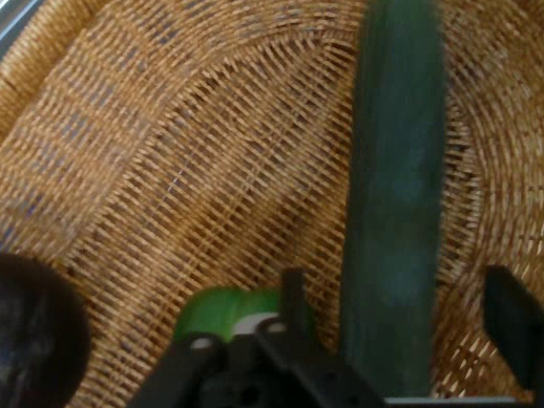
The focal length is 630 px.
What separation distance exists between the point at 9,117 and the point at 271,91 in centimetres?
12.9

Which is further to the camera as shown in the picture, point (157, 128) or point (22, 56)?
point (157, 128)

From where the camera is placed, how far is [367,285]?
271 mm

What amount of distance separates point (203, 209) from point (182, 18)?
10.0 centimetres

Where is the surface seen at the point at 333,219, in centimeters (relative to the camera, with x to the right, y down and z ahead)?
(3.1, 0.8, 31.9)

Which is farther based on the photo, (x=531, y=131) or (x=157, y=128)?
(x=157, y=128)

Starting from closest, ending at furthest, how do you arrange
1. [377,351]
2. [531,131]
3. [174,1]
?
[377,351], [531,131], [174,1]

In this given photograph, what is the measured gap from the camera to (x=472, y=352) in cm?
28.6

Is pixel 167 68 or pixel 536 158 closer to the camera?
pixel 536 158

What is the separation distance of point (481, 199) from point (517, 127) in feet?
0.124

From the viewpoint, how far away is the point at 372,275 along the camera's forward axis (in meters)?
0.271

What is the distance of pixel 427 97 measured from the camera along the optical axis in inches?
10.86

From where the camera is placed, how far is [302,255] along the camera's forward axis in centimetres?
31.8

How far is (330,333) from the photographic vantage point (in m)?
0.309

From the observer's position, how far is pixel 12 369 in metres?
0.263

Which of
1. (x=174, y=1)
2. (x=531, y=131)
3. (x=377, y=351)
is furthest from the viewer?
(x=174, y=1)

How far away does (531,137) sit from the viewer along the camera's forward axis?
29.3 centimetres

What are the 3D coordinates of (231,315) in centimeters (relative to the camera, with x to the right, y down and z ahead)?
(-1.6, 4.5, 25.6)

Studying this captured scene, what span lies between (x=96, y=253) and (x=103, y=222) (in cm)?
1.6

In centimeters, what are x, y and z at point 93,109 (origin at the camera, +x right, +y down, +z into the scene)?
(-9.1, -4.8, 32.6)

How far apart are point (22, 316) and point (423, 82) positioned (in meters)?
0.197

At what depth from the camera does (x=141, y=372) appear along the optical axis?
0.318 meters

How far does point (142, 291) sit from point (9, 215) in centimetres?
7.5
